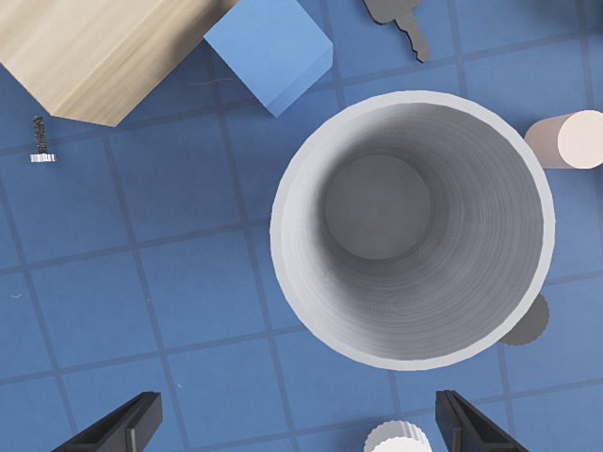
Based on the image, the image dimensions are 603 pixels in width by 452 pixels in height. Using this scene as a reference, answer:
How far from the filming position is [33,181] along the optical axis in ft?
0.656

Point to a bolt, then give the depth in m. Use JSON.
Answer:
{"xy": [40, 143], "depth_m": 0.191}

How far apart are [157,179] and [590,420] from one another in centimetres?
24.1

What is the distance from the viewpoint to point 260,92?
155 mm

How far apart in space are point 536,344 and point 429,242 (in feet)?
0.260

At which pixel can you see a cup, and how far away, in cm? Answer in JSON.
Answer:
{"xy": [412, 230], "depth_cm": 18.8}

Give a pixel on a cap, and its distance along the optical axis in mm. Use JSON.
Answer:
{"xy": [572, 140], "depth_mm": 155}

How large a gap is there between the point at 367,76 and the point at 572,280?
135mm

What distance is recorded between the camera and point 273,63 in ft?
0.502

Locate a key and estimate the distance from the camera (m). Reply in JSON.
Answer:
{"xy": [401, 20], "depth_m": 0.176}

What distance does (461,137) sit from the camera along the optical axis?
12.4 cm

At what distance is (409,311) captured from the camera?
14.2 centimetres

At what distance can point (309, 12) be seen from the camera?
181mm

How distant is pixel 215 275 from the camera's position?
0.660 feet

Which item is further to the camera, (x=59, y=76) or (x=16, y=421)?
(x=16, y=421)

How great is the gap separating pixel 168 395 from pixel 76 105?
5.54 inches

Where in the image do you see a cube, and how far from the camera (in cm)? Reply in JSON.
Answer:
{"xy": [272, 49], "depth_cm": 15.2}

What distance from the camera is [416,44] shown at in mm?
177

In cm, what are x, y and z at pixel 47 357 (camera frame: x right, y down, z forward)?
(-12.5, 6.5, 21.3)

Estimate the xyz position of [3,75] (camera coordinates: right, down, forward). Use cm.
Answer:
(-13.3, -6.7, 19.4)
